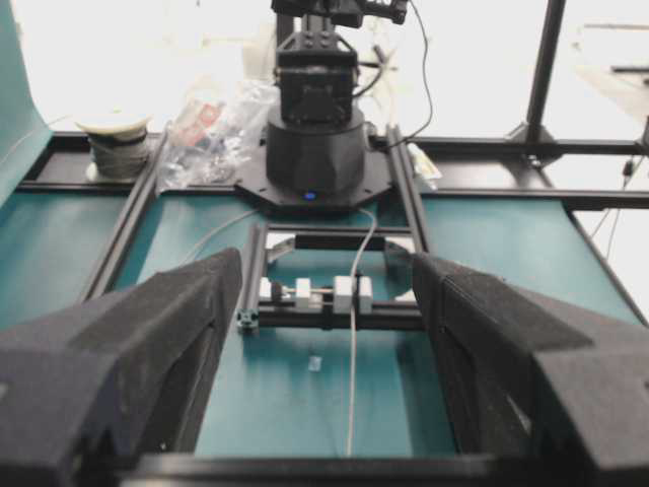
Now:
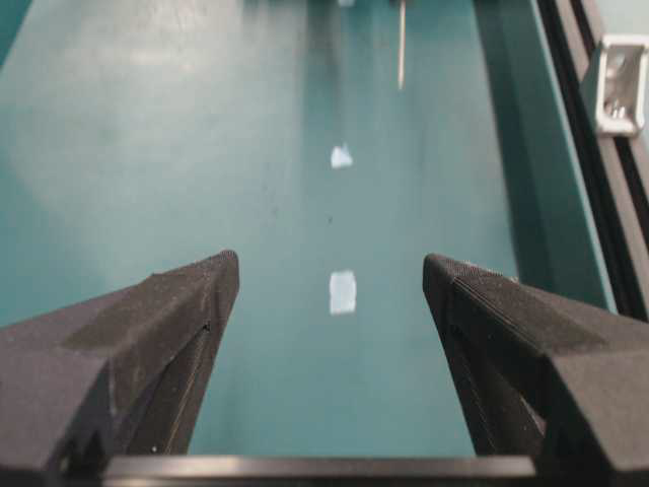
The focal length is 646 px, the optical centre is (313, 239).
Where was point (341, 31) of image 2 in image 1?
[311, 393]
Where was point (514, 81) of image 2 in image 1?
[426, 427]
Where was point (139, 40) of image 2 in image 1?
hidden
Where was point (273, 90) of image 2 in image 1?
[266, 438]
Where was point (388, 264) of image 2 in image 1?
out of view
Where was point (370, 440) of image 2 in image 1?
out of view
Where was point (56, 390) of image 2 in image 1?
on the gripper
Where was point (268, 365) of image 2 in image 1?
out of view
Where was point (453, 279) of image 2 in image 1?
on the gripper
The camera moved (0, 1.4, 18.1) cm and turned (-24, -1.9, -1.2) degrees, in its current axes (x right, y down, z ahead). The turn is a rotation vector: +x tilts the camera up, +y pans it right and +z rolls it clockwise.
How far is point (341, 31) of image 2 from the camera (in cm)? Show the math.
Match in image 1: (311, 393)
Lens distortion: small
Without the rotation = (311, 393) rotated by (24, 1.9, 1.2) degrees = (332, 118)
Shift in y = 118 - 31 = 87 px
Pixels from centre = 118 - 239 = -121 px
Depth = (focal length * move down - pixels from centre * move ahead) / shift = (646 * 1.4 - (-121) * 18.1) / 87 = (904.4 - (-2190.1)) / 87 = 3094.5 / 87 = 35.6 cm
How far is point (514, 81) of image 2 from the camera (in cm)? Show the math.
Match in image 1: (426, 427)
Lens distortion: small
Without the rotation = (426, 427) rotated by (24, 1.9, 1.2) degrees = (443, 154)
Shift in y = 154 - 81 = 73 px
Pixels from centre = 154 - 239 = -85 px
Depth = (focal length * move down - pixels from centre * move ahead) / shift = (646 * 1.4 - (-85) * 18.1) / 73 = (904.4 - (-1538.5)) / 73 = 2442.9 / 73 = 33.5 cm
